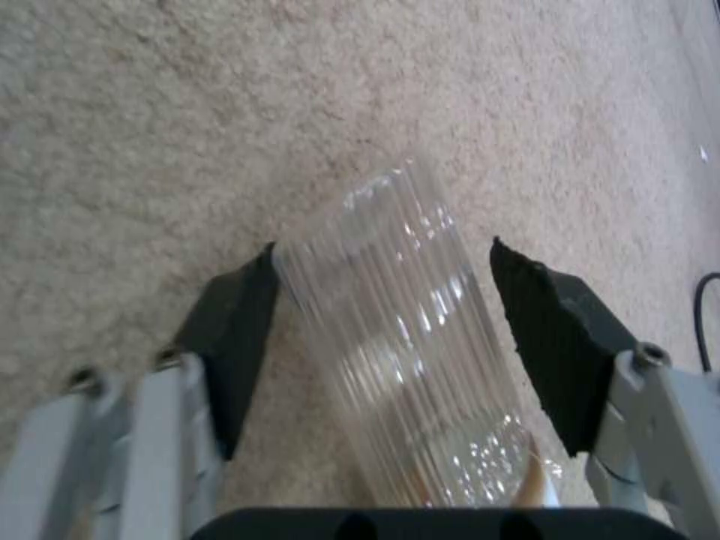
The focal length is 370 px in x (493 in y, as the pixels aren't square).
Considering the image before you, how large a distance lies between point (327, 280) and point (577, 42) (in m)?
0.356

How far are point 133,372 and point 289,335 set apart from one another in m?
0.045

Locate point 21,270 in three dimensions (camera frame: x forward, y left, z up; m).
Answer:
(0.085, 0.080, 0.000)

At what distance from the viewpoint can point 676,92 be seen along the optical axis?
577 millimetres

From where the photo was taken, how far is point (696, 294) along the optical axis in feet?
1.467

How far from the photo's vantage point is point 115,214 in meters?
0.098

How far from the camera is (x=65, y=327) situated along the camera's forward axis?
0.088 meters

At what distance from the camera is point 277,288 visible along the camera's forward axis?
12.2cm

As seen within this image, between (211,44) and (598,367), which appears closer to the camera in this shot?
(598,367)

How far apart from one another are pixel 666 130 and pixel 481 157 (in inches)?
18.41

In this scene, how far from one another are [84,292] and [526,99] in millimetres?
275

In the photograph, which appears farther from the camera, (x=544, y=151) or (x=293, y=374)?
(x=544, y=151)

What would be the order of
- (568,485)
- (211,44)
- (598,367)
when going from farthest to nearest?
(568,485)
(211,44)
(598,367)

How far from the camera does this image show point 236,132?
0.123 m

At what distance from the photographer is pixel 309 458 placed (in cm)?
12.2

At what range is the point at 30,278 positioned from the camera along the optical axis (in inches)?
3.38

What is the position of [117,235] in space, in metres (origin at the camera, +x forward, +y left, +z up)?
(0.098, 0.066, 0.007)

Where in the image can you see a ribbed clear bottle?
(409,331)
